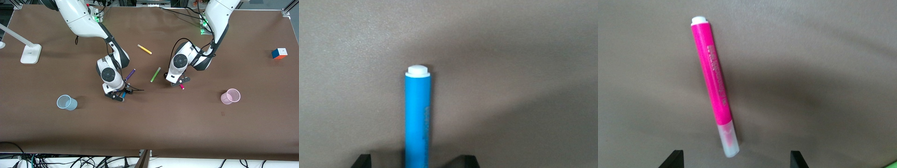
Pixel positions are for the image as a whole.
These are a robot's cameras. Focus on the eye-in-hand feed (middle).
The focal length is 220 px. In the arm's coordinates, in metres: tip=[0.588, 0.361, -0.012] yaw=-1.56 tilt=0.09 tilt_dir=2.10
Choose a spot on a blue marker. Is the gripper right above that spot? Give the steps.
Blue marker: pixel (418, 140)
Spot straight below the gripper: (419, 165)
Error right in the picture: about 0.002 m
Error up in the picture: about 0.027 m
Picture right, in the arm's axes = (cos(yaw), sin(yaw)) = (cos(-1.56), sin(-1.56)) = (0.011, -1.000)
Picture up, in the arm's axes = (-sin(yaw), cos(yaw)) = (1.000, 0.011)
Move = error right * picture right + error up * picture up = 0.002 * (0.011, -1.000) + 0.027 * (1.000, 0.011) = (0.027, -0.002) m
Target = tip + move = (0.588, 0.361) + (0.027, -0.002) = (0.615, 0.359) m
Distance to move = sqrt(0.027^2 + (-0.002)^2) = 0.027 m
Lined up (within 0.02 m)? 0.027 >= 0.02, so no
